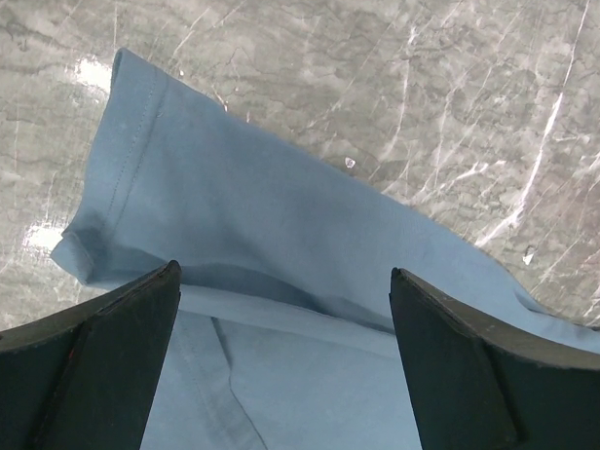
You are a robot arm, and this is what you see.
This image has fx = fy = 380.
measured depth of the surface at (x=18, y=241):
20.8 cm.
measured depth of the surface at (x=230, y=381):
26.1 cm.
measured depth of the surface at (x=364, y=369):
28.8 cm.
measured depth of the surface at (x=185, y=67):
21.1 cm.
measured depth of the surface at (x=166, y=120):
21.4 cm.
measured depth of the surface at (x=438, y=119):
25.8 cm.
